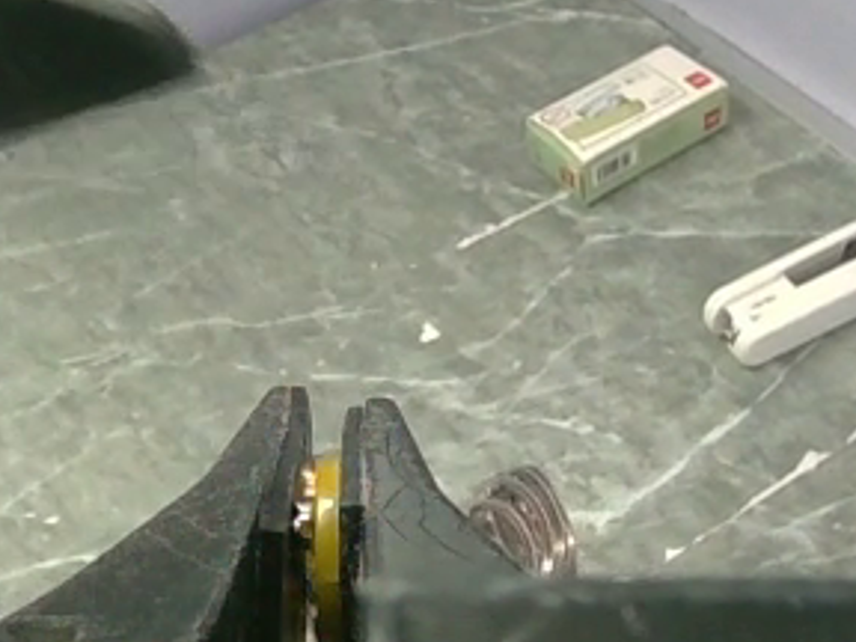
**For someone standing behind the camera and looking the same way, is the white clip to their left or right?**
right

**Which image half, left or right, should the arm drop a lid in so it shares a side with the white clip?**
right

